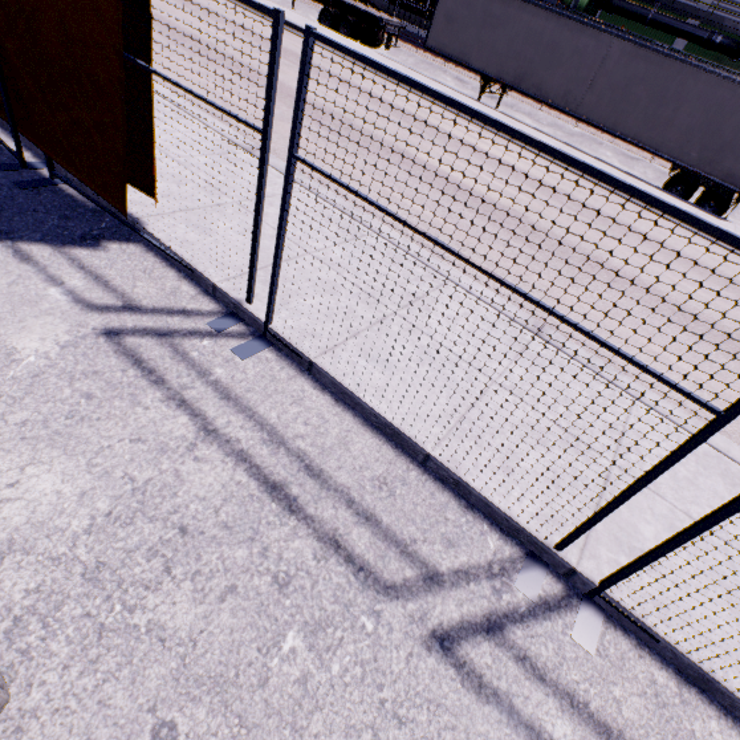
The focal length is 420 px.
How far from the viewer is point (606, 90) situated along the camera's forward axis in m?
15.6

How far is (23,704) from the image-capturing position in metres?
1.84

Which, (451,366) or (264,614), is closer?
(264,614)

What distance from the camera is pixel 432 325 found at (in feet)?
14.7

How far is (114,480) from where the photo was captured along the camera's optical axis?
103 inches

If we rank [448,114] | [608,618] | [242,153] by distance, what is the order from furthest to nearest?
[448,114], [242,153], [608,618]

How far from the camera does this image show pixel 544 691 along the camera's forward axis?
2.38 metres

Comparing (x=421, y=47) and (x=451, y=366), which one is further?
(x=421, y=47)

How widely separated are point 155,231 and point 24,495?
2.83 m

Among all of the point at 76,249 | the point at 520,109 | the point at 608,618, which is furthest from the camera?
the point at 520,109

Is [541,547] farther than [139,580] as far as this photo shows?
Yes

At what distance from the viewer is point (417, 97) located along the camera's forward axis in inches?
605

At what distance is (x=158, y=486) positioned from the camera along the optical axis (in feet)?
8.70

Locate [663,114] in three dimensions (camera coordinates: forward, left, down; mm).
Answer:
(14848, -10538, -9148)

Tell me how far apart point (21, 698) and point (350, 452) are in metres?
2.05

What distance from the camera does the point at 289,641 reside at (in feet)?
7.36

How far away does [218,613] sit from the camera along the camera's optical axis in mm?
2254

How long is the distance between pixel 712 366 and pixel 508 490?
17.3ft

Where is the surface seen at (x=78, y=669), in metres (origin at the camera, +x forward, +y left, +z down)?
(1.96, 1.31, 1.35)

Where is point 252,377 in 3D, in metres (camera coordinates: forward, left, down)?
(3.49, 0.95, 0.06)

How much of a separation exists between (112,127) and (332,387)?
283 centimetres

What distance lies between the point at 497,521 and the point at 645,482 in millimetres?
1096

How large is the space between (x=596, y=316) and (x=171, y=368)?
233 inches
